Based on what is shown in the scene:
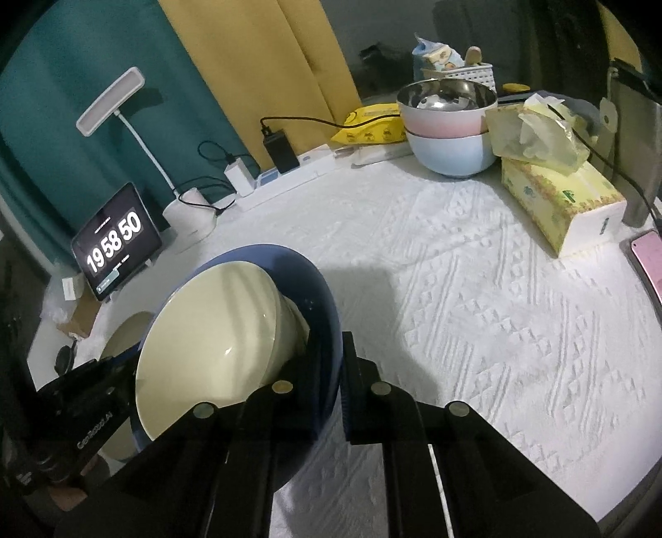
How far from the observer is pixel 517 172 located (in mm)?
180

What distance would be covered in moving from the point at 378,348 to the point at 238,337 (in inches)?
3.97

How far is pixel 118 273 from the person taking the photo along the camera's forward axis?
0.430 meters

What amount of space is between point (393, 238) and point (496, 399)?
6.92 inches

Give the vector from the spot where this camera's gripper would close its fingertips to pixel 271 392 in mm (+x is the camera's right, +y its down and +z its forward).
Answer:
(-20, 4, -53)

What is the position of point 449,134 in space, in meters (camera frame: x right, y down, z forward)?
(0.119, -0.134, 0.204)

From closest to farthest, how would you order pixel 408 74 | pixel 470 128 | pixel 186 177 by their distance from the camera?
1. pixel 470 128
2. pixel 186 177
3. pixel 408 74

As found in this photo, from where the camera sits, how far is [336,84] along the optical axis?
340 millimetres

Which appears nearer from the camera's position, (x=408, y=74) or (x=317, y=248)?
(x=317, y=248)

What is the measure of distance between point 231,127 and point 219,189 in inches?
5.21

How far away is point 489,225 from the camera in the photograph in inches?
8.11

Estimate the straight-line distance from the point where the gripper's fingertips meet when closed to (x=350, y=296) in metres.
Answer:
0.096

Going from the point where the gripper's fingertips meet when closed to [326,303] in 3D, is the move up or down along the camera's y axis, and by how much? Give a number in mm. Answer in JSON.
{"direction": "up", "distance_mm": 21}

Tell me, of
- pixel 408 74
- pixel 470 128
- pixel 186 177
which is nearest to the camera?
pixel 470 128

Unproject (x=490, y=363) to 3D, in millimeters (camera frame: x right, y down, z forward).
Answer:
(109, 62, 136)

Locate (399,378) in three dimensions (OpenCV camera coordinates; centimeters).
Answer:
(4.9, 7.4, 15.9)

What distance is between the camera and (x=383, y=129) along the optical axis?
0.332 m

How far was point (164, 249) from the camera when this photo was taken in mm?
465

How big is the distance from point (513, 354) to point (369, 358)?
0.105 meters

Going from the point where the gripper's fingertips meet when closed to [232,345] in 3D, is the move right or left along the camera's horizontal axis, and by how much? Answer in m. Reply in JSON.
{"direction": "left", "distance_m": 0.069}

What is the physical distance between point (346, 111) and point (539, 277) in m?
0.391

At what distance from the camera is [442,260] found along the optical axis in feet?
0.677

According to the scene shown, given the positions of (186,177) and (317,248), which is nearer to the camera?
(317,248)

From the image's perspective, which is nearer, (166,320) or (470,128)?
(166,320)

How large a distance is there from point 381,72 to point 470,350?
689 mm

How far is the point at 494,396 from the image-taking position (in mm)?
122

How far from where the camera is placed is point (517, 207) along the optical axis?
20.1 cm
